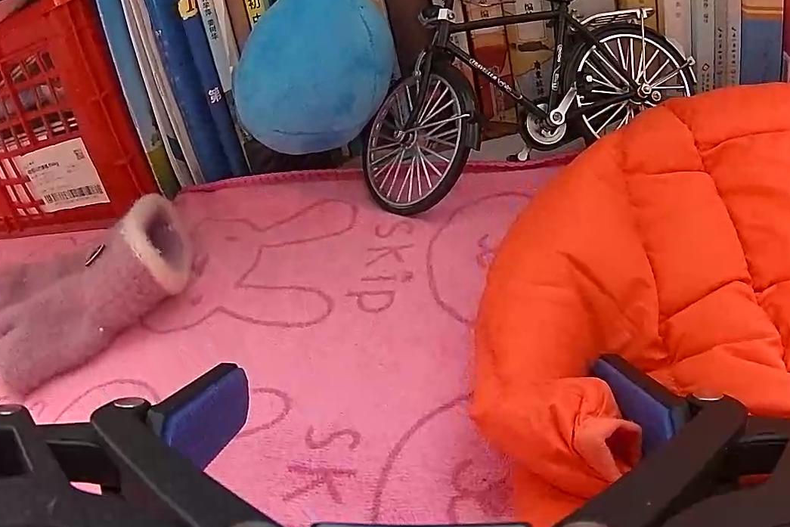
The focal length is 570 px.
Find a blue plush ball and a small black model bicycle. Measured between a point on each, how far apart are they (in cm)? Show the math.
Blue plush ball: pixel (317, 64), depth ≈ 21.4 cm
Small black model bicycle: pixel (614, 67), depth ≈ 23.9 cm
Difference in the image plane ≈ 12.9 cm
Depth difference = 23.9 - 21.4 = 2.5 cm
Total distance = √(difference in the image plane² + depth difference²) = √(12.9² + 2.5²) = 13.1 cm
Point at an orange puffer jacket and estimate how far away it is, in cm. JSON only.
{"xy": [783, 245], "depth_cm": 14.4}
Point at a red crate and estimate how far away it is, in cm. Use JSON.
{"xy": [6, 135], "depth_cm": 27.0}
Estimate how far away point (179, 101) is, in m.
0.263
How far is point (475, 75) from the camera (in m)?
0.253
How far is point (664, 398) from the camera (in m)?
0.103
